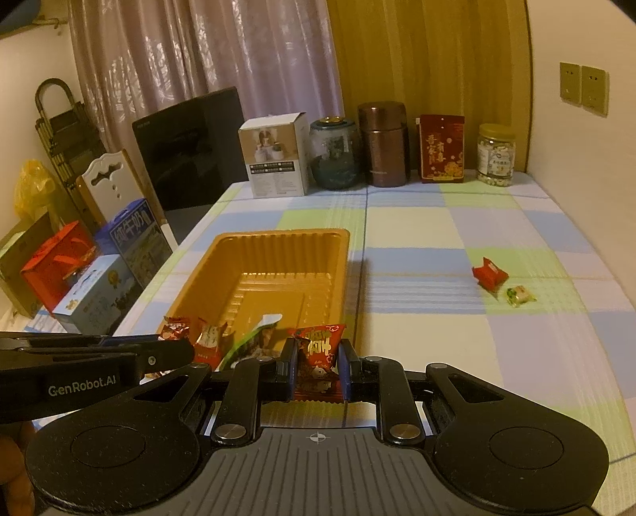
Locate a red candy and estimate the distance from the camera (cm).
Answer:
[490,274], 35.9 cm

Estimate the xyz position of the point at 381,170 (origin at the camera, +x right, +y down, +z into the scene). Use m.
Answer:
(0.150, -0.242, 0.648)

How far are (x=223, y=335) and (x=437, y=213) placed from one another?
44.9cm

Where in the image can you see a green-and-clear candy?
[520, 296]

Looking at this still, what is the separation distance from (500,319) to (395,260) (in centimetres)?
18.8

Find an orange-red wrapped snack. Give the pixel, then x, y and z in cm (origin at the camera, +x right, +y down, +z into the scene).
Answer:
(320, 349), at (0.2, 3.5, 13.6)

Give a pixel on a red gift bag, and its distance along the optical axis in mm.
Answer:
(60, 260), 816 mm

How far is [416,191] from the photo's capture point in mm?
633

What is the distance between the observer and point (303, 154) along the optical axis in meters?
0.64

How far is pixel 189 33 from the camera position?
1.13m

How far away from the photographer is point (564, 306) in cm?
31.4

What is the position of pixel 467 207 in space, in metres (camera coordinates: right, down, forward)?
(0.314, -0.141, 0.549)

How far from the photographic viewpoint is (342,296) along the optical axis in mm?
327

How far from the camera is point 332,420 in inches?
10.87

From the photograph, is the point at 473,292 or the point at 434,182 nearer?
the point at 473,292

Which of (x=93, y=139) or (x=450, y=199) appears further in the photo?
(x=93, y=139)

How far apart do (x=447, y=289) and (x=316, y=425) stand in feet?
0.83

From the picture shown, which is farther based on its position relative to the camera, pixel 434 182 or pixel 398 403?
pixel 434 182

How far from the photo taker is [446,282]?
1.314 ft

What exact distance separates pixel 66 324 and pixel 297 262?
72.1 cm

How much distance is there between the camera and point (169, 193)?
0.97m
